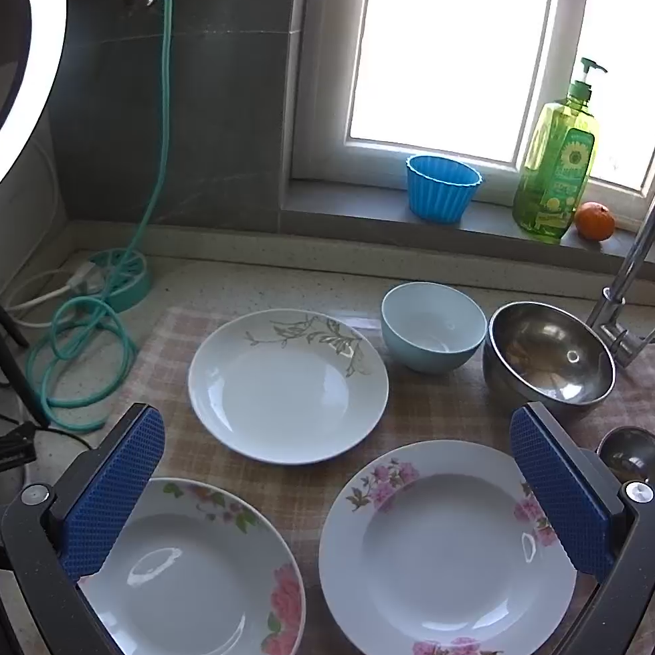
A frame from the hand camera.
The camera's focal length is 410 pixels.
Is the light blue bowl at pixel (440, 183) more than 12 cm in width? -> No.
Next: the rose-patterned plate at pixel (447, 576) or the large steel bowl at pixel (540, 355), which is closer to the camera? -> The rose-patterned plate.
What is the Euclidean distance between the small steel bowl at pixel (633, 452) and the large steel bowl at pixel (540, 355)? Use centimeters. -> 14.7 cm.
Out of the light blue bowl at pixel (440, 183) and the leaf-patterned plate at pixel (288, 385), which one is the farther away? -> The light blue bowl.
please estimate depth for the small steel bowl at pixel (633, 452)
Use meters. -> 0.298 m.
